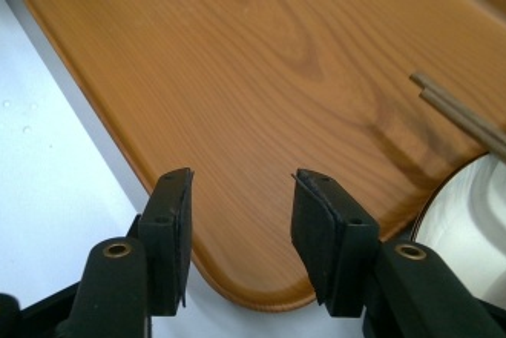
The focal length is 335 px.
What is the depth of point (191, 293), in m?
0.14
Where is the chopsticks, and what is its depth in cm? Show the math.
Position in the image: (480, 126)
Edges: (470, 137), (485, 118)
Size in pixels = sqrt((485 - 470)^2 + (137 - 118)^2) = 24 px
Actual size: about 1.1 cm
Depth = focal length * actual size / size in pixels = 335 * 1.1 / 24 = 15.4 cm
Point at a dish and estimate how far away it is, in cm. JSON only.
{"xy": [488, 215], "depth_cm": 15.3}
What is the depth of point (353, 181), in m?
0.17
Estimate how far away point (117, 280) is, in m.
0.06
